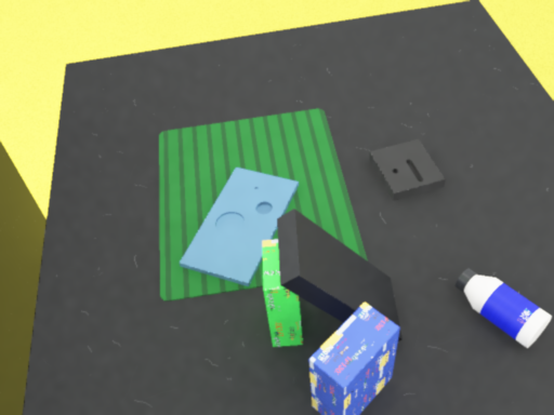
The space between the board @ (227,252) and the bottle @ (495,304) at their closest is 26 cm.
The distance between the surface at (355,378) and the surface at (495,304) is 23 cm.
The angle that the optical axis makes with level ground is 49°.
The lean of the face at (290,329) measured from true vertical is 0°.
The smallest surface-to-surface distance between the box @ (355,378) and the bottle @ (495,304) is 14 cm.
